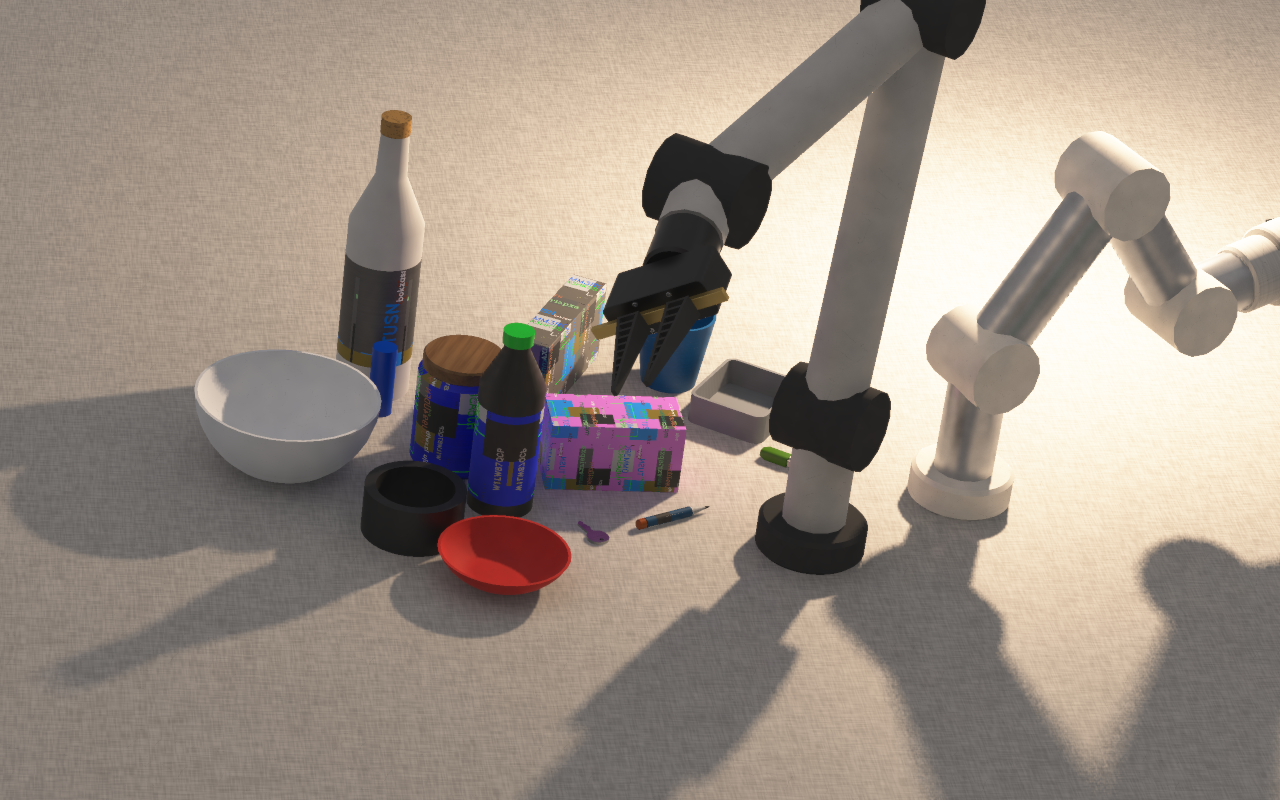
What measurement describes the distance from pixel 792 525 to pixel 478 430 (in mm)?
315

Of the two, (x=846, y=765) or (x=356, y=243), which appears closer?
(x=846, y=765)

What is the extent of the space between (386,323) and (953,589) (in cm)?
62.7

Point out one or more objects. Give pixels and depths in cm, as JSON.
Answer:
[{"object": "tray", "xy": [736, 400], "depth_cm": 409.2}, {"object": "bowl", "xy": [286, 413], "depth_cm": 392.7}]

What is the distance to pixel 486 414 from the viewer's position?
12.433ft

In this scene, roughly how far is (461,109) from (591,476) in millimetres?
861

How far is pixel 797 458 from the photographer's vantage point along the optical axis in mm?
3790

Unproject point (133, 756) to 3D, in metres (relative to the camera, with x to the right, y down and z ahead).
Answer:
(-0.435, 0.306, 3.419)

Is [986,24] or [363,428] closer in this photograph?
[363,428]

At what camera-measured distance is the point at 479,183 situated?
4470 mm

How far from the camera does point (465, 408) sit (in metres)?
3.847

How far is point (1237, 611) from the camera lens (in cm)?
384.7

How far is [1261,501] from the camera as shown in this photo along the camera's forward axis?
13.263ft

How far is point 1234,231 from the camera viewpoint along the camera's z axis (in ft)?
15.062

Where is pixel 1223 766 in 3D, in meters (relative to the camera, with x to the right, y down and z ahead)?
(0.529, 0.332, 3.606)

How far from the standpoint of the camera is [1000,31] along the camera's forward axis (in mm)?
5022

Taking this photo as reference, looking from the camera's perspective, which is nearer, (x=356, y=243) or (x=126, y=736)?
(x=126, y=736)

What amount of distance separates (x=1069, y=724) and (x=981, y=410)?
0.377 m
